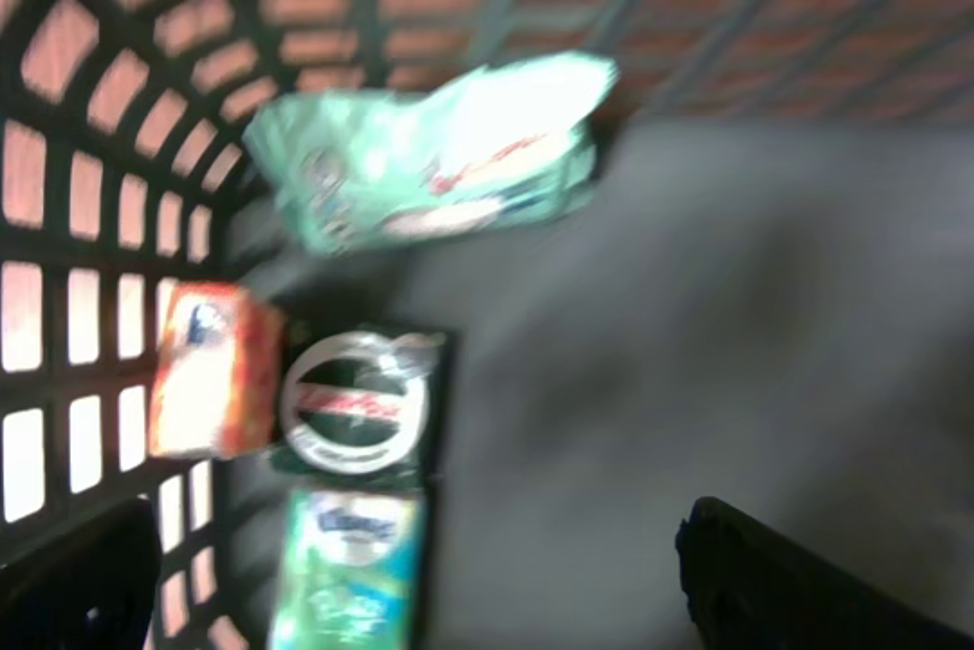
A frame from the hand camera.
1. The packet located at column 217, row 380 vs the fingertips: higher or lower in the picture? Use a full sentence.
In the picture, the packet located at column 217, row 380 appears higher than the fingertips.
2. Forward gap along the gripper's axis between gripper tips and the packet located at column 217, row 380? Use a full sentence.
For the fingertips to be even with the packet located at column 217, row 380, the arm must advance 3.2 in.
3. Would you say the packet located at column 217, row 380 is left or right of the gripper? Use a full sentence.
The side of the gripper that the packet located at column 217, row 380 is on is the left.
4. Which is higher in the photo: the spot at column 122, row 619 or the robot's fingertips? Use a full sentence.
In the photo, the robot's fingertips appear higher than the spot at column 122, row 619.
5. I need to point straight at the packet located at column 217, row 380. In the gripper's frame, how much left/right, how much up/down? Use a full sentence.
The alignment correction needed for the packet located at column 217, row 380 in gripper coordinates is 2.4 in left and 0.8 in down.
